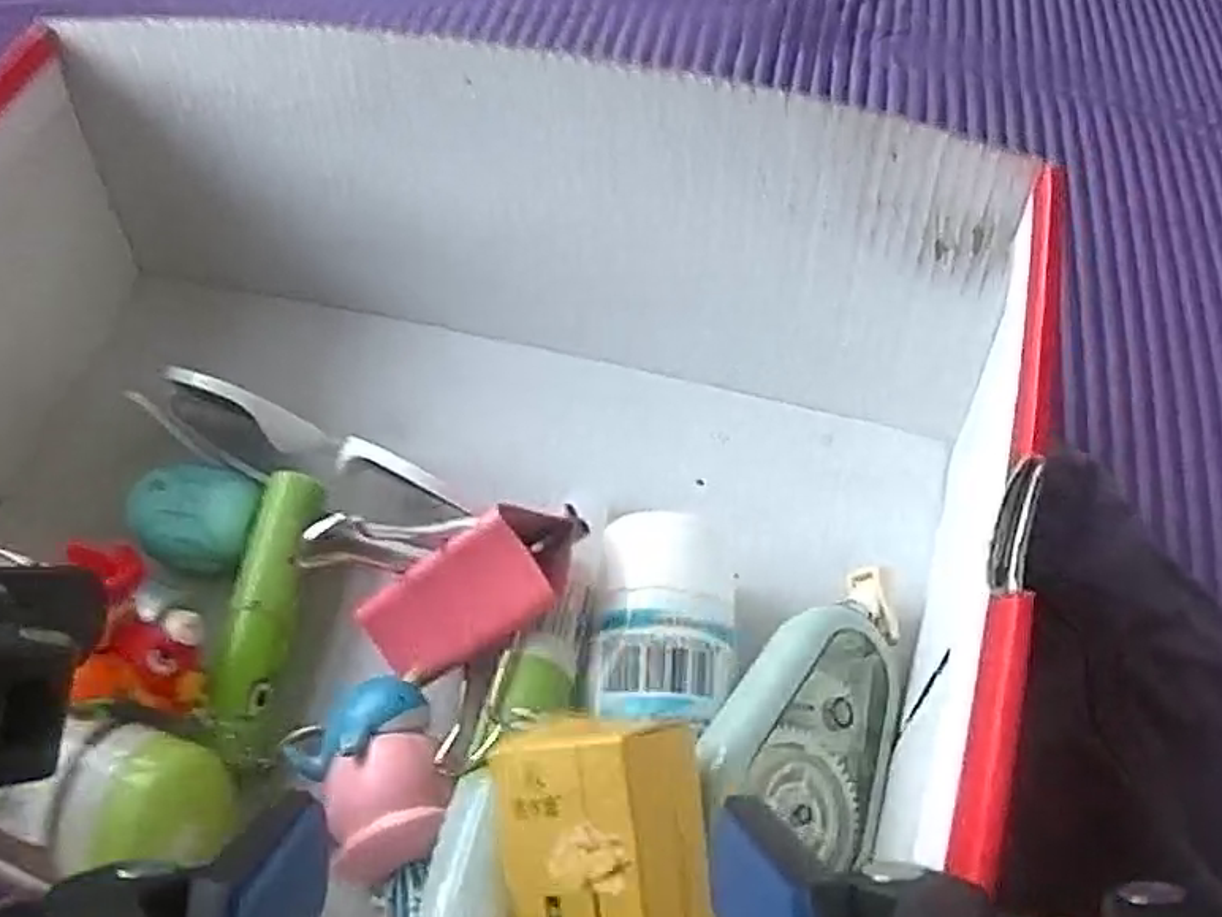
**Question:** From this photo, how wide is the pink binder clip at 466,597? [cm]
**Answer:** 2.6 centimeters

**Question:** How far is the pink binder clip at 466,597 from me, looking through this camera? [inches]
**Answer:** 10.5 inches

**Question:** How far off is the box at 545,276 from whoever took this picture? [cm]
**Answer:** 32.9 centimeters

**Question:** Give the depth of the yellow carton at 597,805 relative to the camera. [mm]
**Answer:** 218 millimeters

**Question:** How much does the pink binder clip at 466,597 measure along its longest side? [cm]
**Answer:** 5.7 centimeters

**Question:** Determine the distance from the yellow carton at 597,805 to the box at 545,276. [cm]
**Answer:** 16.7 centimeters

